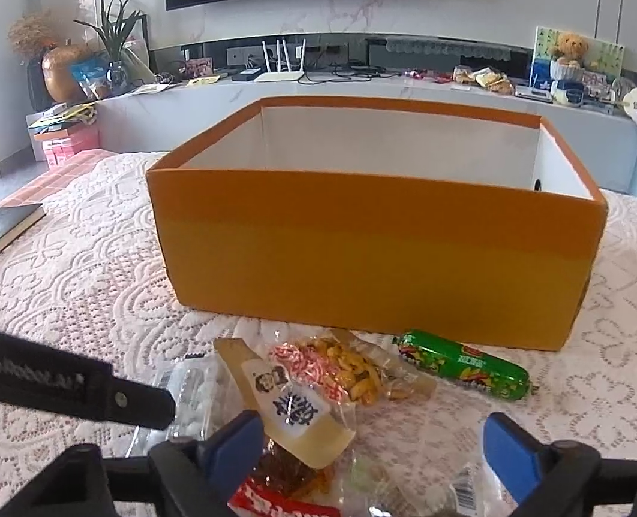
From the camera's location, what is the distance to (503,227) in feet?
0.788

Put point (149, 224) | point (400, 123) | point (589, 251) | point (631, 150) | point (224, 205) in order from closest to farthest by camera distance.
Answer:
point (589, 251) < point (224, 205) < point (400, 123) < point (149, 224) < point (631, 150)

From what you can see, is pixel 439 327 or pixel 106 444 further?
pixel 439 327

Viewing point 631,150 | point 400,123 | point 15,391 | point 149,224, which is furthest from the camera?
point 631,150

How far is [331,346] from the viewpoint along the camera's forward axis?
0.261 m

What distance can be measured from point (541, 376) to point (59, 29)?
2842mm

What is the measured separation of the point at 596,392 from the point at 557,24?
1.800 metres

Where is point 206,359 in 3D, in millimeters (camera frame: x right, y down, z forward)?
(-71, 62, 272)

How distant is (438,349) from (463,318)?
0.033 meters

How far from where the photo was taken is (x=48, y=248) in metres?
0.460

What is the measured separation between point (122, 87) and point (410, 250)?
221.7 centimetres

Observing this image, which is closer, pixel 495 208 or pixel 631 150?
pixel 495 208

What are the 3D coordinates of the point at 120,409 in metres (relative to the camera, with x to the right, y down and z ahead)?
(-0.073, 0.052, 0.145)

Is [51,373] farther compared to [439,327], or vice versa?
[439,327]

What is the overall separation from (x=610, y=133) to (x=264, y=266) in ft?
5.400

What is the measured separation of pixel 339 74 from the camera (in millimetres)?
1783

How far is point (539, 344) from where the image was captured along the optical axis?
276mm

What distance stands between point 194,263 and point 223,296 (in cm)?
3.3

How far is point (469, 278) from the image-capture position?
264 millimetres

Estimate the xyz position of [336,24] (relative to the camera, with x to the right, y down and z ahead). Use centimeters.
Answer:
(4.7, -101.8, 176.8)

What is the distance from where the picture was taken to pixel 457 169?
0.437 meters

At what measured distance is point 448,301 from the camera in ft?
0.907

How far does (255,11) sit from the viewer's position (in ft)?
5.962
